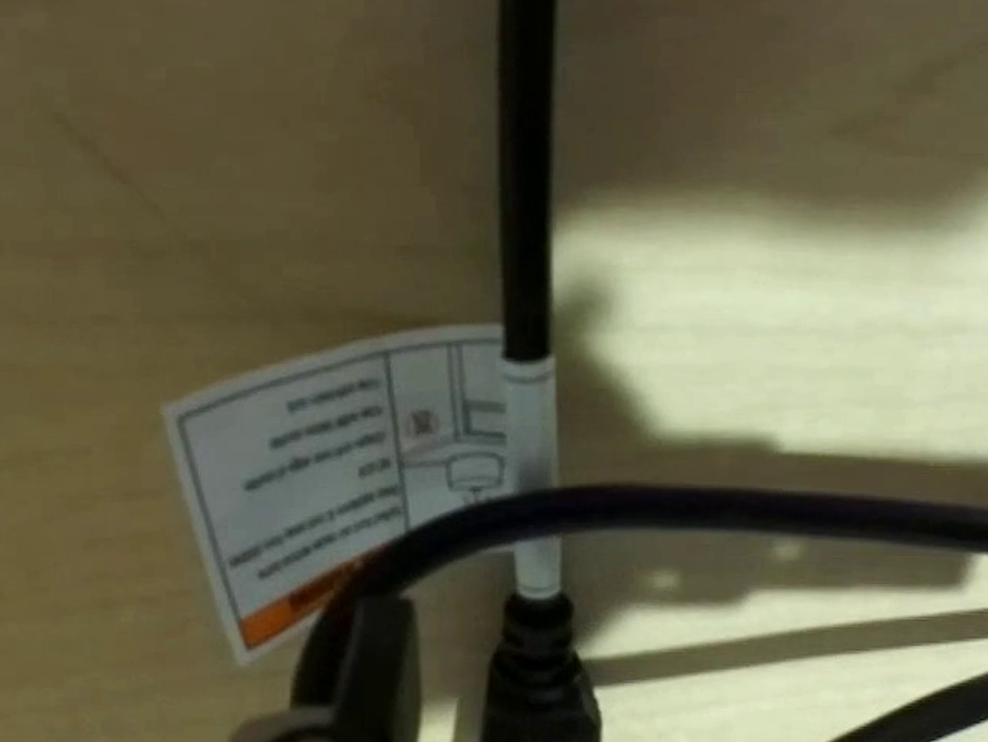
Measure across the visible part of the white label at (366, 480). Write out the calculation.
True size ≈ 5.5 cm
Endpoints: (196, 532), (505, 439)
Size in pixels = √((505 - 196)² + (532 - 439)²) = 323 px
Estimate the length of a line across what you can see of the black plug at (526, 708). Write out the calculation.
True size ≈ 2.1 cm
Endpoints: (483, 706), (599, 714)
Size in pixels = √((599 - 483)² + (714 - 706)²) = 116 px
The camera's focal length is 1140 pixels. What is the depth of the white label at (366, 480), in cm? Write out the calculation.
Depth = focal length · true size / size in pixels = 1140 · 5.5 / 323 = 19.4 cm
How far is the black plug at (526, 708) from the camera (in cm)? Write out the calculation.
Depth = focal length · true size / size in pixels = 1140 · 2.1 / 116 = 20.6 cm
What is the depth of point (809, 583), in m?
0.206
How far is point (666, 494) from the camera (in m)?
0.185
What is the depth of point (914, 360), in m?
0.187
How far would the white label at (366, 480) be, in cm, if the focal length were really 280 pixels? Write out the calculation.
Depth = focal length · true size / size in pixels = 280 · 5.5 / 323 = 4.8 cm
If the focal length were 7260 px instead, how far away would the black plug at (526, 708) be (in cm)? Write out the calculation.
Depth = focal length · true size / size in pixels = 7260 · 2.1 / 116 = 131.4 cm
